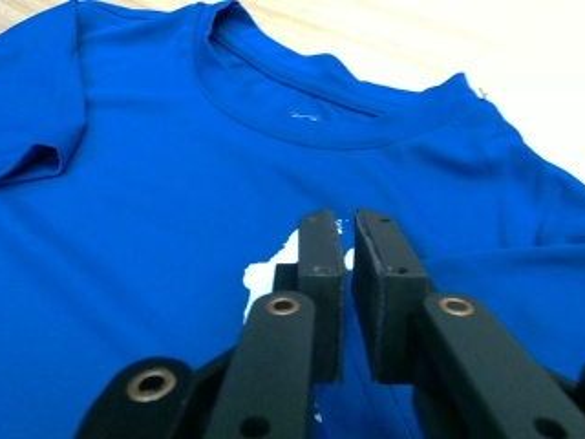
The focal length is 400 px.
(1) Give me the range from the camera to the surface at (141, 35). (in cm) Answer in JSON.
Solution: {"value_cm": 21.7}
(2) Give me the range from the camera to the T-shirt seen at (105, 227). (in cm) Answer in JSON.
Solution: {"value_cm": 15.2}
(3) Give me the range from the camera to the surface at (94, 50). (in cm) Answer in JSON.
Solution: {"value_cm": 21.5}
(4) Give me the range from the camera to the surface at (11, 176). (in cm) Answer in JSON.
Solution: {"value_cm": 16.7}
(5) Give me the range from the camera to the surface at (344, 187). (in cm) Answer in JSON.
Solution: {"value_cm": 15.5}
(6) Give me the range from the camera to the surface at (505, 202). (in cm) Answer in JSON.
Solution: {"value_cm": 14.6}
